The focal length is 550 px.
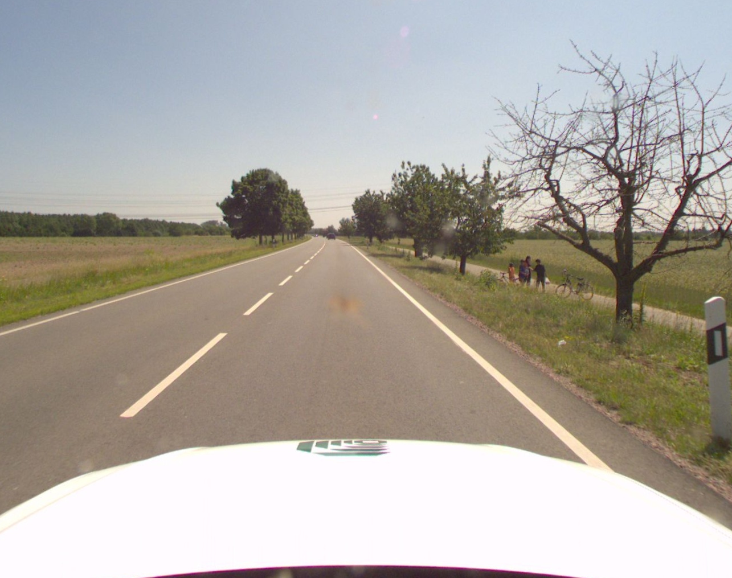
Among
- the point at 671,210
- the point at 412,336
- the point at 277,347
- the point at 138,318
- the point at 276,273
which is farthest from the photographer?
the point at 276,273

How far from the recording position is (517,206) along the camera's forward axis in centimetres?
1319

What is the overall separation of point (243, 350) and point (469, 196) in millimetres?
21588

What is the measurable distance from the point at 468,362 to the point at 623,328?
142 inches

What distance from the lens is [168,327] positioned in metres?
9.10

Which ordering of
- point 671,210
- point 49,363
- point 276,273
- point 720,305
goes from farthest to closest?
point 276,273
point 720,305
point 671,210
point 49,363

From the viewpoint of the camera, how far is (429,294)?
541 inches

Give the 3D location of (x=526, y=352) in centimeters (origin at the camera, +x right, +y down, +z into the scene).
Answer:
(201, 78, 732)

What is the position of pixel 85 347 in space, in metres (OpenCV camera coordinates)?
(-3.87, 0.78, 7.50)

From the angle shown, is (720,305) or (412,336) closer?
(412,336)

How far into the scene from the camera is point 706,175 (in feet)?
35.9

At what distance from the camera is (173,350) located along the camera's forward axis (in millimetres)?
7285

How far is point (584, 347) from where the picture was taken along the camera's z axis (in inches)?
299

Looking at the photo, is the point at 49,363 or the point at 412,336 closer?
the point at 49,363

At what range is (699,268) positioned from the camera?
87.2 ft

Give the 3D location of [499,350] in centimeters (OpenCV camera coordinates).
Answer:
(170, 76, 738)

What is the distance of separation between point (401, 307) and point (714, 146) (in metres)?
6.94

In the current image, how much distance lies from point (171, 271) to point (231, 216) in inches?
1821

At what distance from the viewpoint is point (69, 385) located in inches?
222

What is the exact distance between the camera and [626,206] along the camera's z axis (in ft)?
34.4

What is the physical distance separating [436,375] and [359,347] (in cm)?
165

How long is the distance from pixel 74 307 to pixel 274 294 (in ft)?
15.3

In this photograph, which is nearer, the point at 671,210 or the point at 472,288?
the point at 671,210
